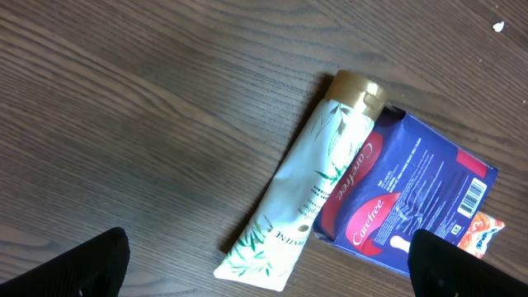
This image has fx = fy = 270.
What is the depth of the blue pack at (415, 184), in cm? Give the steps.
Actual size ≈ 11.9 cm
Edge pixels: (368, 260), (445, 138)
Size in the image = sqrt((445 - 368)^2 + (260 - 138)^2) = 144 px
Depth = focal length * actual size / size in the image = 270 * 11.9 / 144 = 22.3 cm
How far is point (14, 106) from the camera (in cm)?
20.7
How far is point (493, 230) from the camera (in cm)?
27.6
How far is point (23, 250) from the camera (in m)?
0.23
